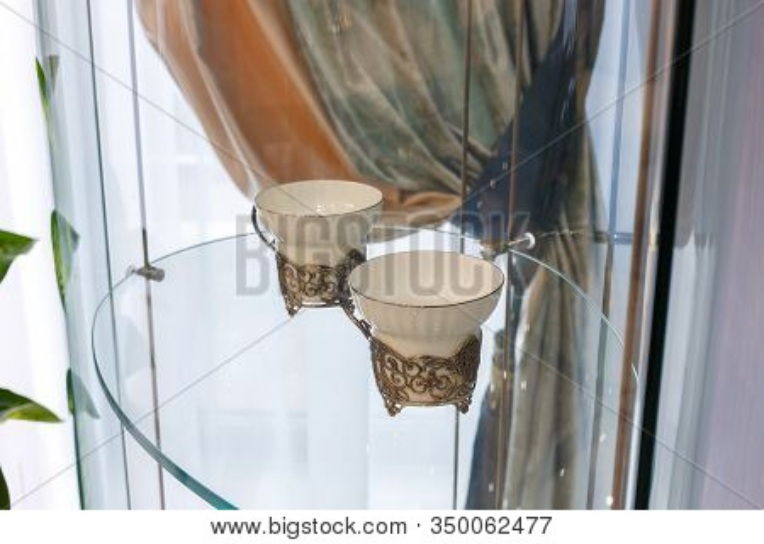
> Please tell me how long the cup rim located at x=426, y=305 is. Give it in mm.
93 mm
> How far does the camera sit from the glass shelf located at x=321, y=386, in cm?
101.1 cm
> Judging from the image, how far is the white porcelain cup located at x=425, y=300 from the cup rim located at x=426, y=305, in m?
0.046 m
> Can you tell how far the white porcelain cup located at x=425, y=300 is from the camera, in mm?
1013 mm
